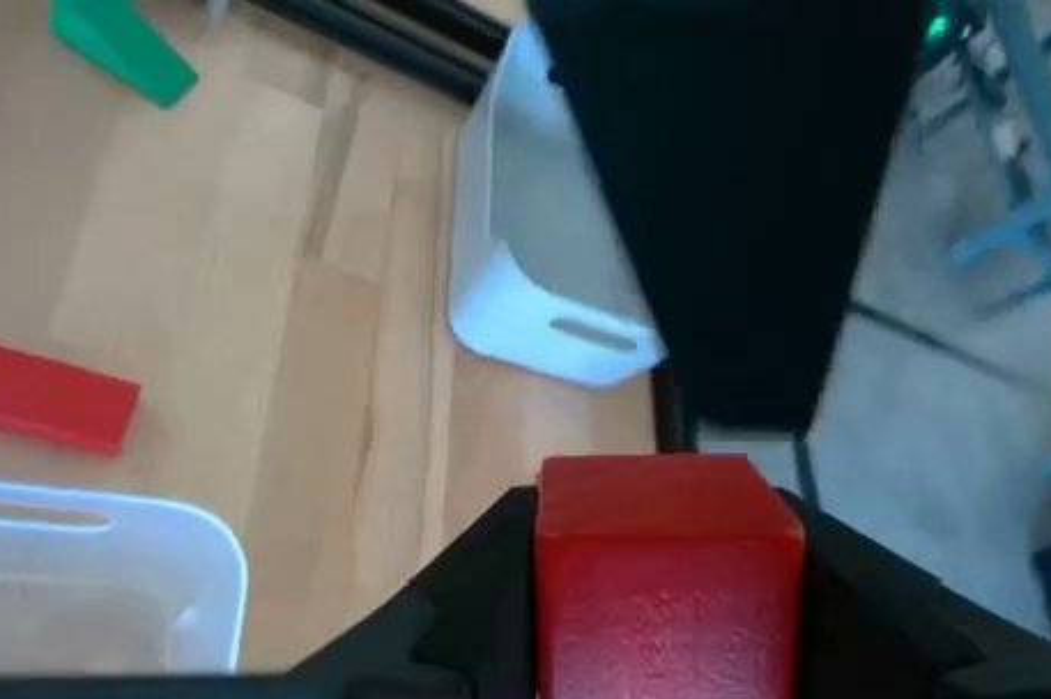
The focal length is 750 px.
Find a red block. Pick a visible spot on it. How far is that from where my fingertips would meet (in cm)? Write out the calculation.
Where the fingertips would meet: pixel (634, 535), depth ≈ 10.9 cm
Red block: pixel (668, 543), depth ≈ 8.5 cm
Ahead = object depth − fingertip depth = 8.5 − 10.9 = -2.4 cm
Right of the fingertips ≈ 0.2 cm
Down from the fingertips ≈ -0.3 cm
Distance = √(ahead² + right² + down²) = √((-2.4)² + 0.2² + (-0.3)²) = 2.4 cm
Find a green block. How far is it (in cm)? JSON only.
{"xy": [116, 47], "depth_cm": 36.4}
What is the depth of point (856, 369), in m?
2.25
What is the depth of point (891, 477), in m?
2.14
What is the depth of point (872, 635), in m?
0.07
